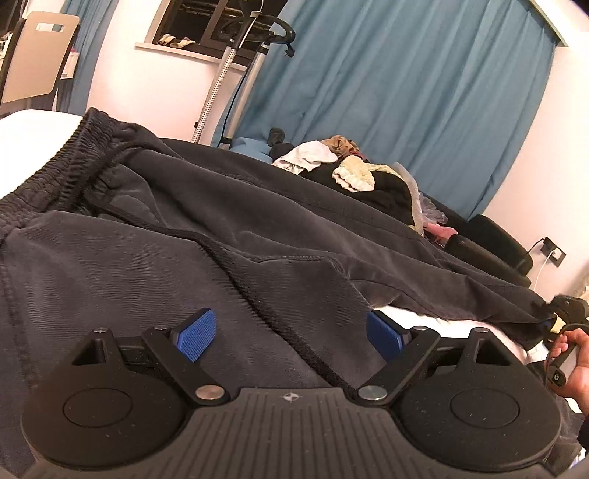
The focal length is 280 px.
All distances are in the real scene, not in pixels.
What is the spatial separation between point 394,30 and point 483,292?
54.80 inches

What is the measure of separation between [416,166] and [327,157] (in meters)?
0.63

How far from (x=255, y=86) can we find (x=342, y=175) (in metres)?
0.65

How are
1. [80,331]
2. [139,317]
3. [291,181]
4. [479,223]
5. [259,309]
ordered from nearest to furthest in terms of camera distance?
[80,331] → [139,317] → [259,309] → [291,181] → [479,223]

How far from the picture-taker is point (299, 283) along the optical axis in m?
0.23

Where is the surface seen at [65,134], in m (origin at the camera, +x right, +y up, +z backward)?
(-0.352, 0.175, -0.296)

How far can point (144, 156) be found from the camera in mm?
260

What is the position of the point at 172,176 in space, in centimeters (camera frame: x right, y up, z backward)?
(-12.3, 7.3, -26.2)

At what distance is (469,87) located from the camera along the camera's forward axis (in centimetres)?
119.3

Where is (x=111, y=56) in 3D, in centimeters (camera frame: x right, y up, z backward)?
(-106.5, 112.3, -107.5)

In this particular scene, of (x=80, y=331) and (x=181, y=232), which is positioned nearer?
(x=80, y=331)

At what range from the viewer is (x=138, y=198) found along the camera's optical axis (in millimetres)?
236

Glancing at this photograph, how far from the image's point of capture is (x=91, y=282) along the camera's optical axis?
0.13m

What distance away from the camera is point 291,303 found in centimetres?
21.2

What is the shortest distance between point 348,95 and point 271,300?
137.2 centimetres

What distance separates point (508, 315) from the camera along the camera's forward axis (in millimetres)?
382

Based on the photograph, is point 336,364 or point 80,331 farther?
point 336,364

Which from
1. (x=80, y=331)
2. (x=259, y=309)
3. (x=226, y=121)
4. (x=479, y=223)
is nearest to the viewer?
(x=80, y=331)

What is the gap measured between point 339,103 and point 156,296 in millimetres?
1409

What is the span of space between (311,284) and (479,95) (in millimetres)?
1764

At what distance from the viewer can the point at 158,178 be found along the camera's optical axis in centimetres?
25.9

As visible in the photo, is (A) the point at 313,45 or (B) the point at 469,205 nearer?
(A) the point at 313,45

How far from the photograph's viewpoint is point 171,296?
15.9cm
